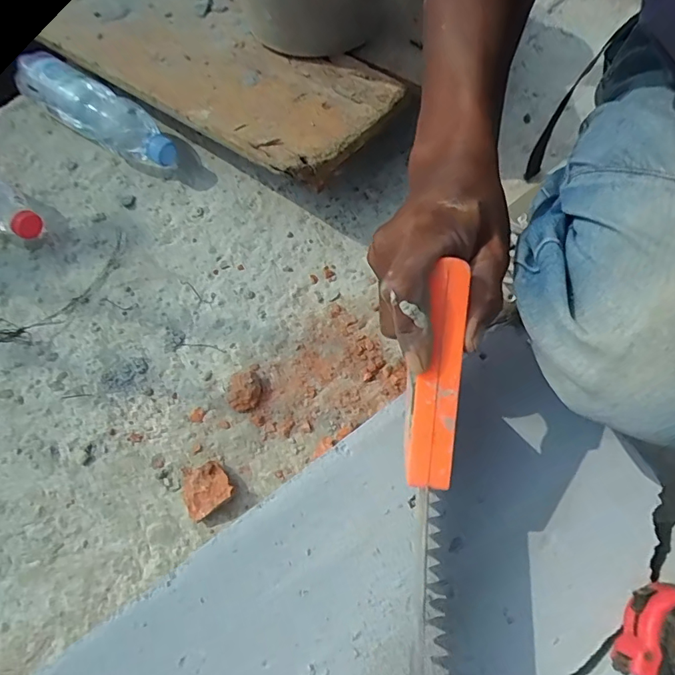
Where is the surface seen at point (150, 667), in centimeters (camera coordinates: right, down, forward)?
(-11.5, 20.4, 30.1)

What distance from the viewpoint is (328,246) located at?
0.579 meters

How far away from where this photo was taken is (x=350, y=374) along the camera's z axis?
52.8 centimetres

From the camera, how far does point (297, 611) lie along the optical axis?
310 mm

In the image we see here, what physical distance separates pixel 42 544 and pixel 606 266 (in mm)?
522

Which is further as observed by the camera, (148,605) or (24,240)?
(24,240)

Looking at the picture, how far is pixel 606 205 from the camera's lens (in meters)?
0.240

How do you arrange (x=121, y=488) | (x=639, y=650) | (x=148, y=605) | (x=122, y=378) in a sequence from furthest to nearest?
(x=122, y=378) > (x=121, y=488) > (x=148, y=605) > (x=639, y=650)

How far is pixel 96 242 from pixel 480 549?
531mm

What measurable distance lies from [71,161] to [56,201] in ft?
0.203

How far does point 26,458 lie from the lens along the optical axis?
1.620ft

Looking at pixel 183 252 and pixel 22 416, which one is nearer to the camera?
pixel 22 416

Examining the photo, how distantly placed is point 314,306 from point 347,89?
0.241 m

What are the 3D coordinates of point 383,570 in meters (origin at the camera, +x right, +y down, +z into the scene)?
(0.030, 0.152, 0.317)

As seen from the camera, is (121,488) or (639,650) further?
(121,488)

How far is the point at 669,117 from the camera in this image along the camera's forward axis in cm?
25.9

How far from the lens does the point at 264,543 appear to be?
1.069 ft

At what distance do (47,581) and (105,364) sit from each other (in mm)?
214

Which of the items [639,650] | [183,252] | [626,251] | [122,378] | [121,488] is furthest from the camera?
[183,252]

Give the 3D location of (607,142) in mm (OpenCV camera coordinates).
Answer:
(151, -109, 275)

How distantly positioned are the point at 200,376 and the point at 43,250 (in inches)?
10.01

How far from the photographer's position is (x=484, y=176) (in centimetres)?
27.5

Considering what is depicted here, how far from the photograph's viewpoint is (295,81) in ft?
1.833
